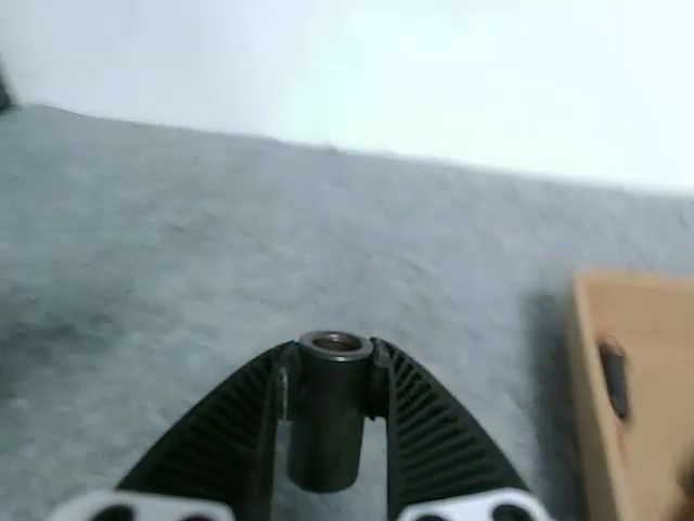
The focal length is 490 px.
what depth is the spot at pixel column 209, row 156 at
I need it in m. Around 0.503 m.
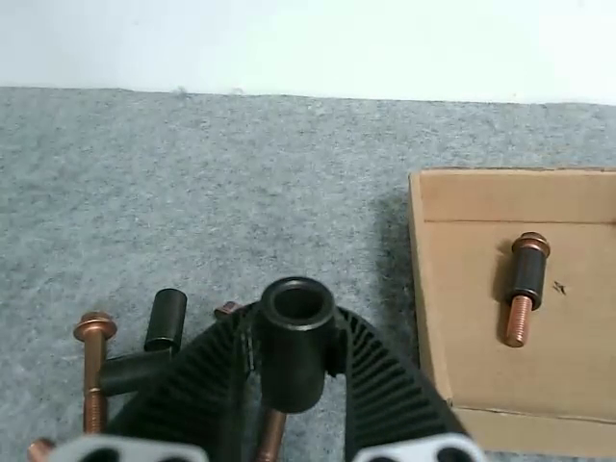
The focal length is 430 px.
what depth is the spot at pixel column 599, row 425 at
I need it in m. Around 0.158 m.
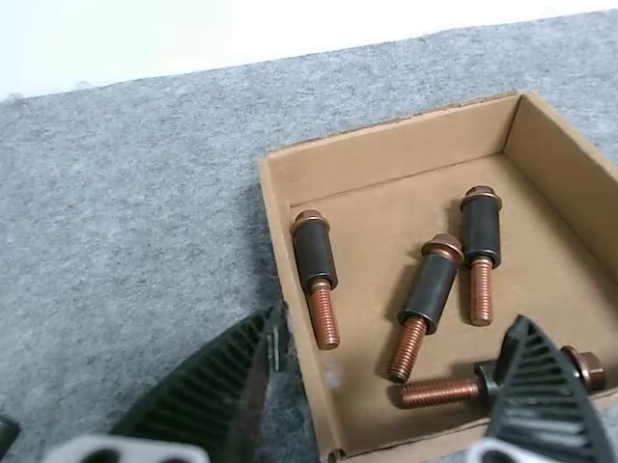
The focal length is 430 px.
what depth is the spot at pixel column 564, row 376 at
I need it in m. Around 0.089 m.
